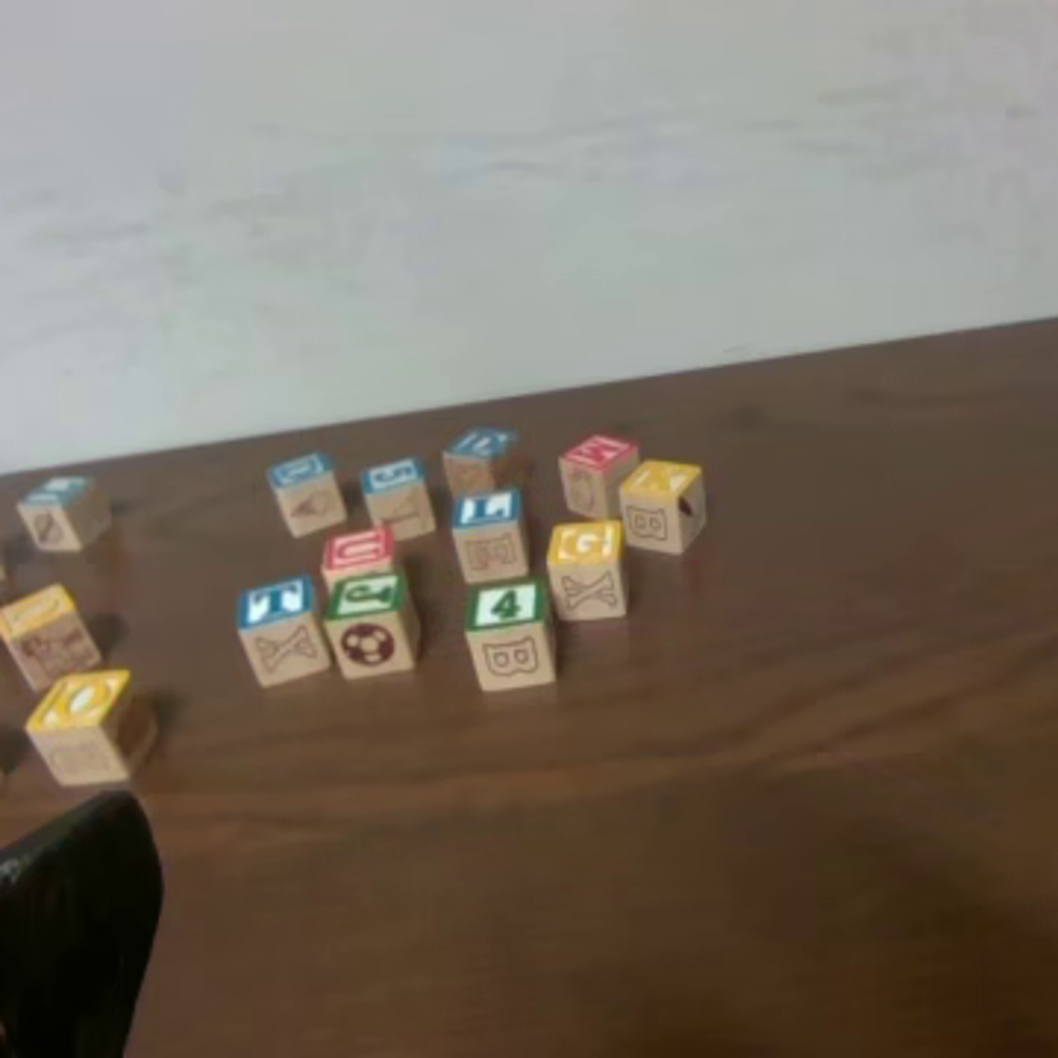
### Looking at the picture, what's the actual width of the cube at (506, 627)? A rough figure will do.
Looks like 0.03 meters.

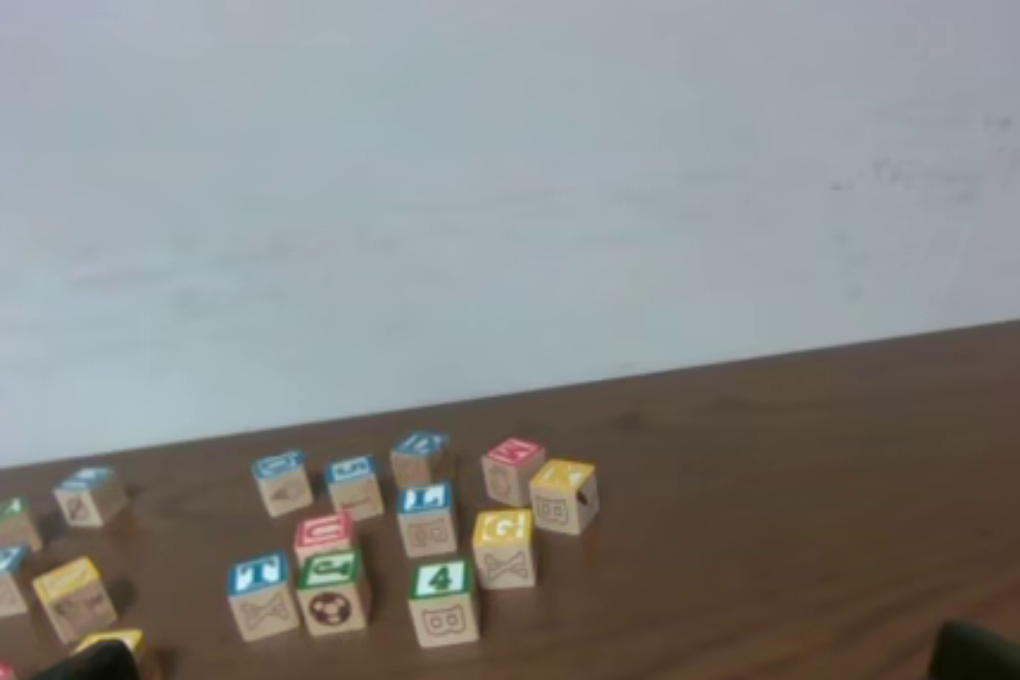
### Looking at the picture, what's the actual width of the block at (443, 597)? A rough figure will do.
Looks like 0.03 meters.

